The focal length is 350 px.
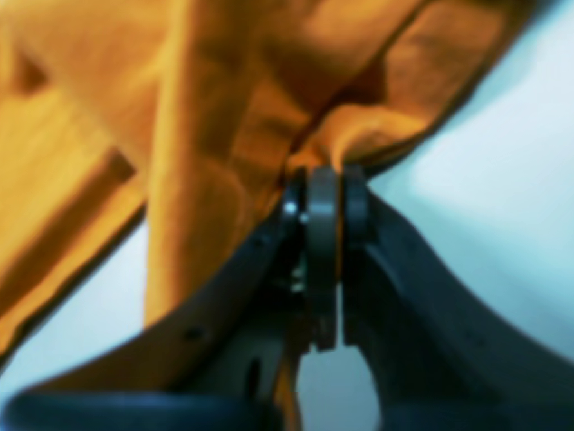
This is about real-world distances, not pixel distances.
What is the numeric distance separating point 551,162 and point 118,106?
154mm

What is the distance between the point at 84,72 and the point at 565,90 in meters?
0.172

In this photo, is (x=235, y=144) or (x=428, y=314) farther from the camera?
(x=235, y=144)

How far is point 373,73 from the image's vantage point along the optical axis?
4.61 inches

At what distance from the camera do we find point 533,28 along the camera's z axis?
0.102 meters

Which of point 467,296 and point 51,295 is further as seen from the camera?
point 51,295

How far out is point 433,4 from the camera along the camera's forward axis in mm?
107

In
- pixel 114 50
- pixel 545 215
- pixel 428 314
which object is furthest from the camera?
pixel 114 50

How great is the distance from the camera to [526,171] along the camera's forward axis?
0.098 metres

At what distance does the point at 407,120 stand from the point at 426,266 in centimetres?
5.8

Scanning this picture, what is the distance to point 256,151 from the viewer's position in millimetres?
129

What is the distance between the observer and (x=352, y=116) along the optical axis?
0.119 metres

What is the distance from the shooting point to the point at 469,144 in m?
0.107

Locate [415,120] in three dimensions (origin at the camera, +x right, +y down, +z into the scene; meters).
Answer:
(0.042, -0.031, 0.110)

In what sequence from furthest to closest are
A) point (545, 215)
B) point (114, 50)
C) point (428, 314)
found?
point (114, 50)
point (545, 215)
point (428, 314)

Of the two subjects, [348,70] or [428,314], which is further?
[348,70]

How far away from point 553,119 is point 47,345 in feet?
0.752

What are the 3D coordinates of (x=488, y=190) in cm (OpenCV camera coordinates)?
(6.3, -0.8, 10.3)

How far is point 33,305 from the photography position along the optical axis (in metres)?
0.188

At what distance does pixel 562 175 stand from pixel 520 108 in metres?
0.024

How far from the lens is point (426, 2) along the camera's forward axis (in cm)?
10.7

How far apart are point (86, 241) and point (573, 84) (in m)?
0.203

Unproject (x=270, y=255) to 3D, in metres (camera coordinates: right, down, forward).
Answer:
(-0.003, 0.009, 0.081)
